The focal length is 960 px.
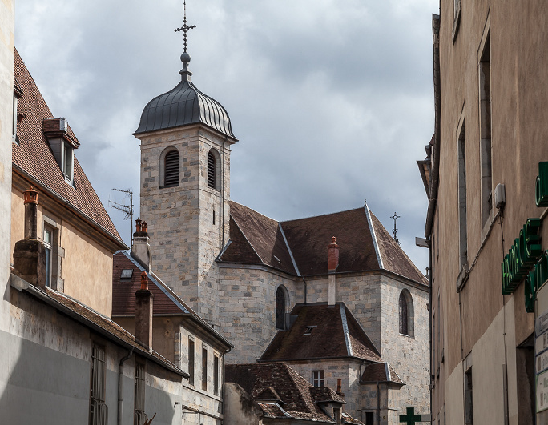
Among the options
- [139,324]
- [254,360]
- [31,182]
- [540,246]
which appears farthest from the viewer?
[254,360]

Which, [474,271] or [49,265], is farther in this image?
[49,265]

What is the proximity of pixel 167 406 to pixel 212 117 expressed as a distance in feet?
102

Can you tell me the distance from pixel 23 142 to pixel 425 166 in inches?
479

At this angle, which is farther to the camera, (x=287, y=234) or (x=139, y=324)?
(x=287, y=234)

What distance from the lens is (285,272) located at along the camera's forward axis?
5604cm

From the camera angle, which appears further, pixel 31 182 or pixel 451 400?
pixel 31 182

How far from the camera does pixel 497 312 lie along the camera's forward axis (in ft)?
28.3

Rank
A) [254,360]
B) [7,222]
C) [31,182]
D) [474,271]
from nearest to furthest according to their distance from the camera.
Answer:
[474,271] < [7,222] < [31,182] < [254,360]

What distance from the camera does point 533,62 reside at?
6645 mm

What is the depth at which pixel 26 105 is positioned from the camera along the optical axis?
20.3 meters

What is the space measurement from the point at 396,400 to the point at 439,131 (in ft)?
119

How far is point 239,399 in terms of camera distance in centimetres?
3386

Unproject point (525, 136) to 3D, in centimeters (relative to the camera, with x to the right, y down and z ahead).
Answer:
(185, -56, 708)

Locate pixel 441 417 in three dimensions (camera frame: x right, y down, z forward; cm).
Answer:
(320, 393, 1841)

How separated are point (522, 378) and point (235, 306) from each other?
1787 inches

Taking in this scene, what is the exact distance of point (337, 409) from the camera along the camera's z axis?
1664 inches

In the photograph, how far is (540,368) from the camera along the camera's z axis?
611cm

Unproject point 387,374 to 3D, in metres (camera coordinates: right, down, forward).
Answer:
(6.04, 8.63, 51.23)

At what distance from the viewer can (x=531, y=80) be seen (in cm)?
676

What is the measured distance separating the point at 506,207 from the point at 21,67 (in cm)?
1473

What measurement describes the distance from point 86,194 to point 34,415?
9.83 metres

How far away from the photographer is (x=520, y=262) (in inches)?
271
